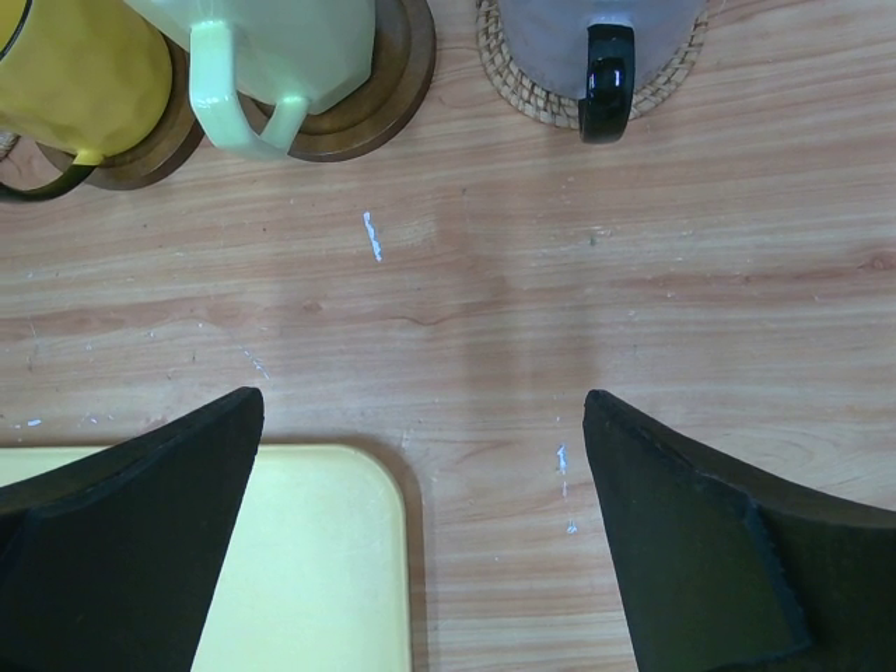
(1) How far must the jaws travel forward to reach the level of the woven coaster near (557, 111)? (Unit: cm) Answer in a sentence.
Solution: Moving straight along its axis, the tool tip reaches the level of the woven coaster near (557, 111) after 16 cm.
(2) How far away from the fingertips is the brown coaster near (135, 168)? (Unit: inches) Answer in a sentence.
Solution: From the fingertips, the distance to the brown coaster near (135, 168) comes to 9 in.
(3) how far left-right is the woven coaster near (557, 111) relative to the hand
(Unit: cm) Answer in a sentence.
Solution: Taken left-right from the claw, the woven coaster near (557, 111) is located 6 cm right.
